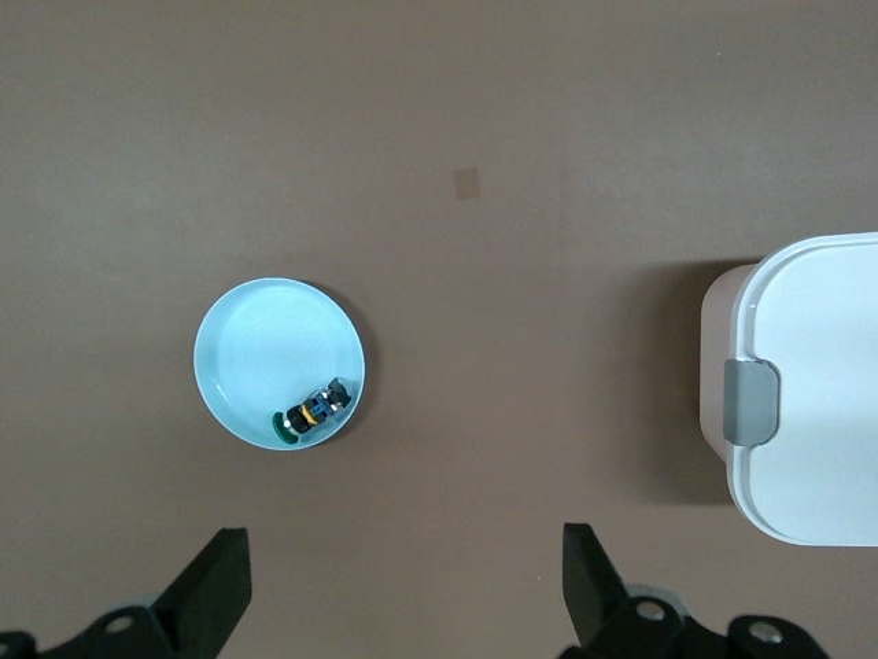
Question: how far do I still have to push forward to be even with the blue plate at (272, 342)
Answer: About 40.8 cm.

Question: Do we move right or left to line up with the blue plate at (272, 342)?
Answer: Left.

